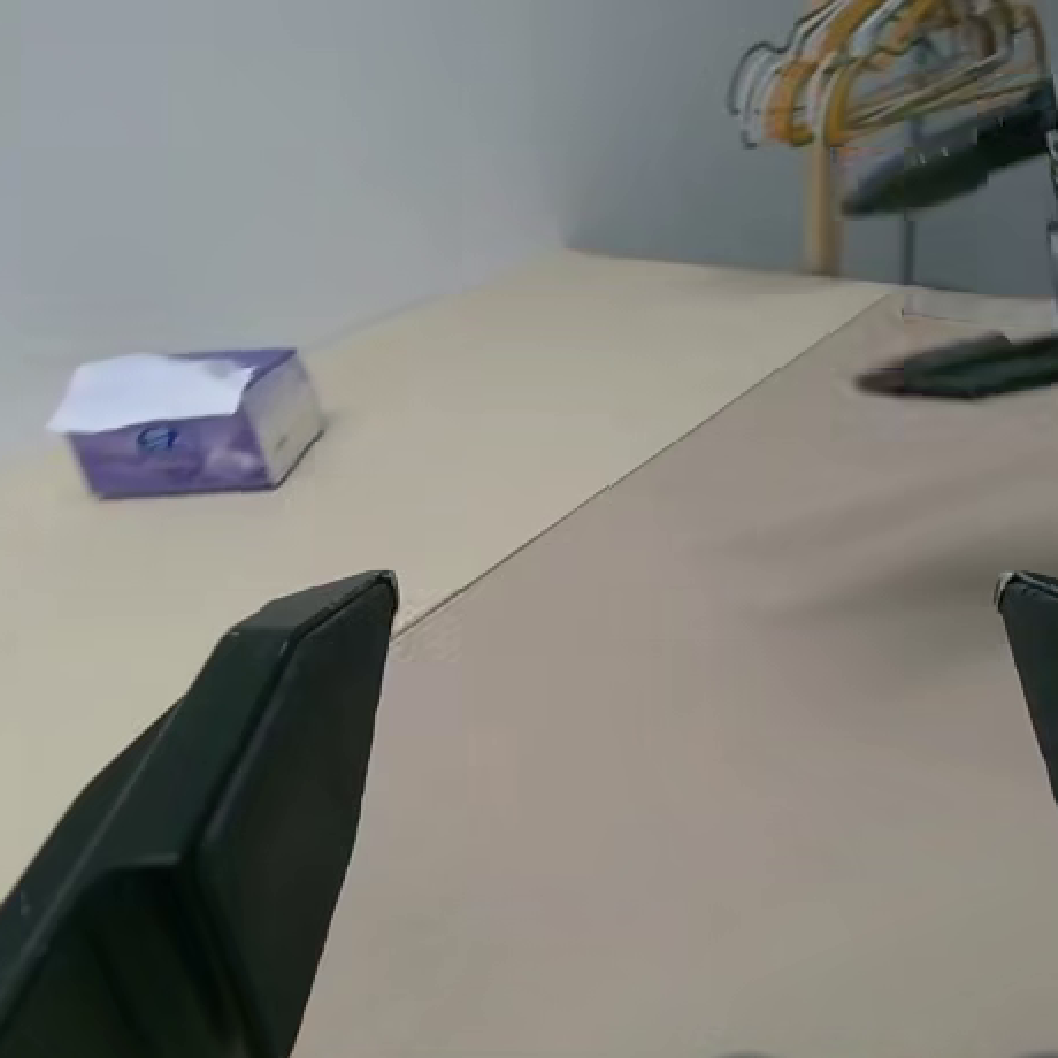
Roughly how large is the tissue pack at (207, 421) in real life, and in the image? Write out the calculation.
True size ≈ 14.6 cm
Opposite edges: (56, 430), (320, 415)
Size in pixels = √((320 − 56)² + (430 − 415)²) = 264 px
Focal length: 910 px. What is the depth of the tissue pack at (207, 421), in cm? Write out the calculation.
Distance from the camera = focal length × true size ÷ size in pixels = 910 × 14.6 ÷ 264 = 50.3 cm
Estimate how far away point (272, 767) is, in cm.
6.7
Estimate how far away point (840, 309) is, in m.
0.74
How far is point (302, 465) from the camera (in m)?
0.54
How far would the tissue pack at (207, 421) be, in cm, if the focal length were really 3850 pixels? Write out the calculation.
Distance from the camera = focal length × true size ÷ size in pixels = 3850 × 14.6 ÷ 264 = 212.9 cm
